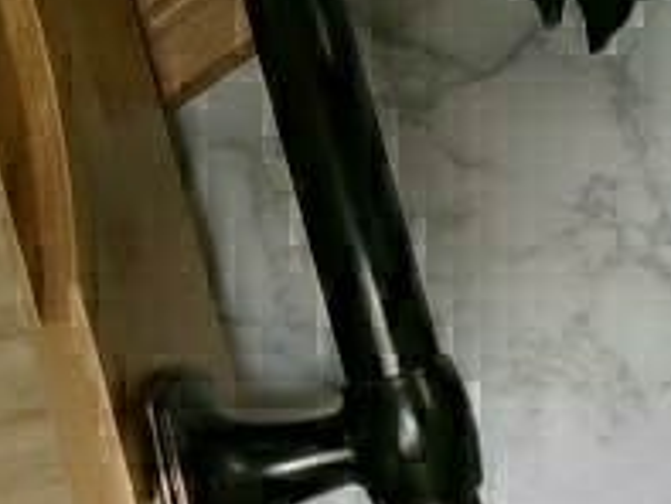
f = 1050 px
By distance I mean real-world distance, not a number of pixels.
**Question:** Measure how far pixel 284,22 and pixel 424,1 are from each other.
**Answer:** 3.8 inches

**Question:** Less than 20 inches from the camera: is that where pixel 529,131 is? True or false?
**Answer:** true

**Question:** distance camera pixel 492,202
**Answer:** 12.0 inches

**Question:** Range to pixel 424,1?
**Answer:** 12.0 inches

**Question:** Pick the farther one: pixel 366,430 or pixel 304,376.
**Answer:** pixel 304,376

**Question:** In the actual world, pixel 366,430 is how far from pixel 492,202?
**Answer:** 4.4 inches

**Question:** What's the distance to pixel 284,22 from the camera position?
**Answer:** 8.6 inches

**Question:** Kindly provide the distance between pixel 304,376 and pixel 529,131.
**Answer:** 3.9 inches

